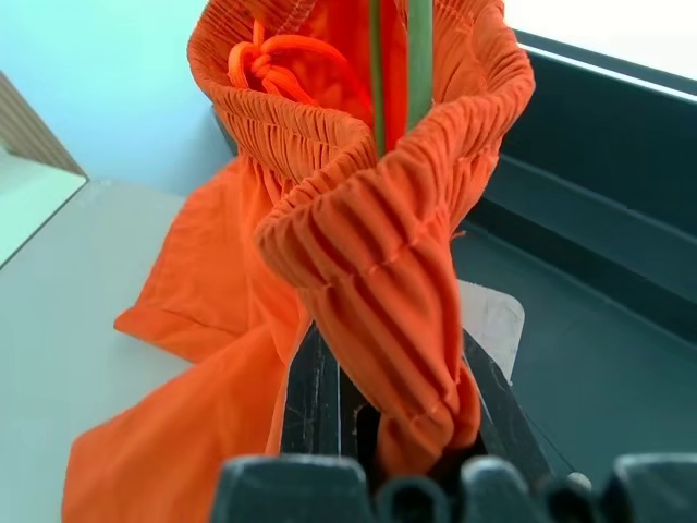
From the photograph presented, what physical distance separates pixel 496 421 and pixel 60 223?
18.93 inches

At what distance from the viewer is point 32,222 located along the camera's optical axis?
433 millimetres

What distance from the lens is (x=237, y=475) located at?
47 millimetres

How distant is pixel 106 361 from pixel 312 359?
303 millimetres

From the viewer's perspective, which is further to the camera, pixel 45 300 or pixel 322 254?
pixel 45 300

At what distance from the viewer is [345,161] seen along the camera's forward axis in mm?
77

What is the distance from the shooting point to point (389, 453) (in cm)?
6.1

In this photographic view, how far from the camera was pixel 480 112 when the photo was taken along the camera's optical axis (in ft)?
0.230

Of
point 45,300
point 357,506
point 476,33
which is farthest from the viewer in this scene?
point 45,300

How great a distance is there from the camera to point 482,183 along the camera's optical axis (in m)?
0.078

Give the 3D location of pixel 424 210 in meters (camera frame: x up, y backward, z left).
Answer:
(0.007, -0.064, -0.012)

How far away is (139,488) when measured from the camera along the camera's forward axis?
0.653 feet

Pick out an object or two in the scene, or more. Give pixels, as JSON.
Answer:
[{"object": "wire hanger", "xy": [419, 55]}]

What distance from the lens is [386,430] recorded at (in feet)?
0.199

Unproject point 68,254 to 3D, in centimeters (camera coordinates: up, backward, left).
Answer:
(0.5, -39.7, 25.6)

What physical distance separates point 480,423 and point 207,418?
18.9 centimetres

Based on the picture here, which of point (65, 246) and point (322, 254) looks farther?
point (65, 246)

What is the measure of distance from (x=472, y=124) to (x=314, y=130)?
0.041 meters
